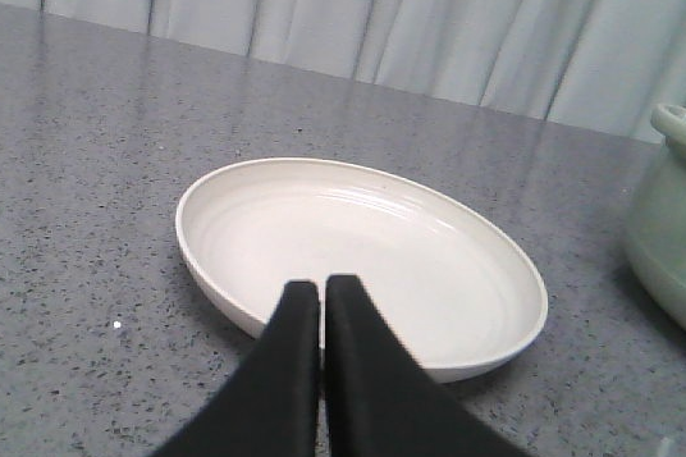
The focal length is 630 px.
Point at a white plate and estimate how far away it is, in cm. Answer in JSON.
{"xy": [358, 251], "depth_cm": 36.7}
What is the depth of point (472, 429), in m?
0.070
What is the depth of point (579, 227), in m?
0.492
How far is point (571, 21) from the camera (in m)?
0.742
